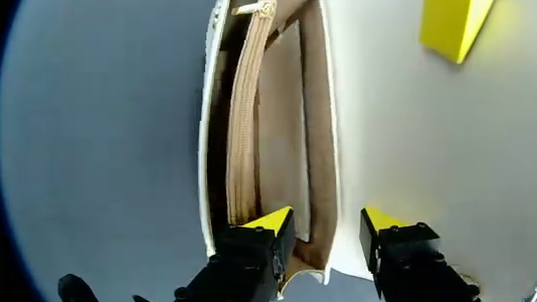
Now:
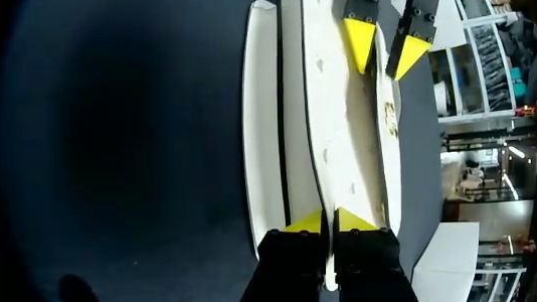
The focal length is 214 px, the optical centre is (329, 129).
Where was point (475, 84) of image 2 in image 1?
hidden
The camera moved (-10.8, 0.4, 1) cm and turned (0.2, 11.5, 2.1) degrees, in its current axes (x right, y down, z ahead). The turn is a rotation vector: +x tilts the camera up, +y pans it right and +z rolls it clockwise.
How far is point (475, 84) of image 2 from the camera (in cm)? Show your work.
Match in image 1: hidden, so can't triangulate
Estimated depth ≈ 205.1 cm
